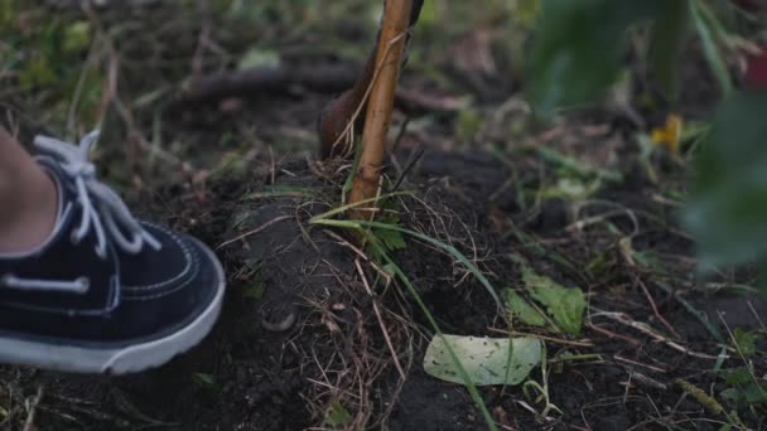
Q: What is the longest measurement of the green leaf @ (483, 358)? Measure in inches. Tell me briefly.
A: 3.7 in, roughly.
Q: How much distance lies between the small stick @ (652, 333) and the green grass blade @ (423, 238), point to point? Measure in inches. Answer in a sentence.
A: It comes to 9.2 in.
